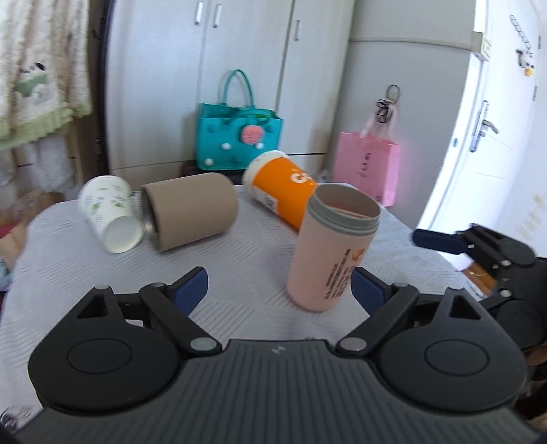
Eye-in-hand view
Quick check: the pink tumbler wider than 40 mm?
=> yes
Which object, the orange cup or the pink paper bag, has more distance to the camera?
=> pink paper bag
